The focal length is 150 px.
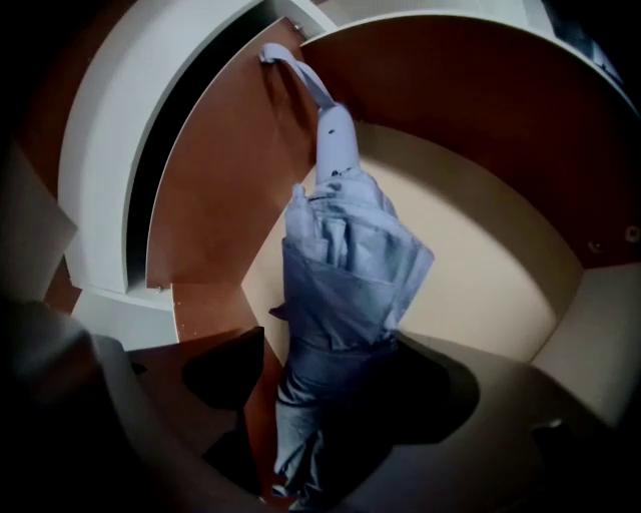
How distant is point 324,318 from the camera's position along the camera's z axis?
0.295ft

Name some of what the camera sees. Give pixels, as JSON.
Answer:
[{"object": "umbrella", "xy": [347, 261]}, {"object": "drawer", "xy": [482, 271]}]

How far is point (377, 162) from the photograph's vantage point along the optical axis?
13.1cm

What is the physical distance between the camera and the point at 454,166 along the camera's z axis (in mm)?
95
